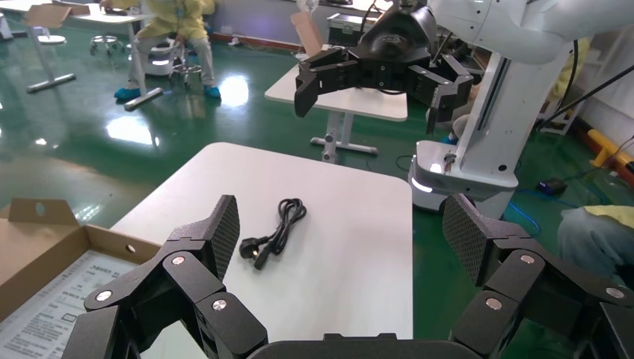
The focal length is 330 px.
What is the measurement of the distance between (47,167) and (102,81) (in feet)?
5.64

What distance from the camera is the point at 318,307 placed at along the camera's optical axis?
0.53m

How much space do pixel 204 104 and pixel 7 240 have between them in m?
2.90

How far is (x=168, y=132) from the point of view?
2705mm

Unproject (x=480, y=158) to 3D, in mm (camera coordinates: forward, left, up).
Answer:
(1881, -943, 143)

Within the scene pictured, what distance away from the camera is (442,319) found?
1551mm

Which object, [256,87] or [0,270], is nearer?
[0,270]

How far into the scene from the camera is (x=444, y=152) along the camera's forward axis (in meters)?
2.11

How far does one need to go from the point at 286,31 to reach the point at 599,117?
4.21 meters

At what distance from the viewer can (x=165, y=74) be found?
145.55 inches

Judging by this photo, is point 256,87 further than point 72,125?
Yes

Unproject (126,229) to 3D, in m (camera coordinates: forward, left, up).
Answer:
(0.648, 0.383, -0.092)

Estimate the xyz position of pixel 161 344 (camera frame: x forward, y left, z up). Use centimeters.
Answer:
(46.2, 22.3, -23.0)

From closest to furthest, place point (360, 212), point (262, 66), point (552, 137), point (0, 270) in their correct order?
point (0, 270), point (360, 212), point (552, 137), point (262, 66)

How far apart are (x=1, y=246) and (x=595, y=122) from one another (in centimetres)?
457.4

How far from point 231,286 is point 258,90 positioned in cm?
343.8

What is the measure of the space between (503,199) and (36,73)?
4655 millimetres

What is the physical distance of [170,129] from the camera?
275.8cm

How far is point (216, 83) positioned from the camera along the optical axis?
3680 millimetres

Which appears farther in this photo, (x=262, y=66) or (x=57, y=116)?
(x=262, y=66)

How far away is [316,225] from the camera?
27.47 inches

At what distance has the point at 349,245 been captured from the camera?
654mm

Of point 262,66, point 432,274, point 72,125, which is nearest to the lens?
point 432,274
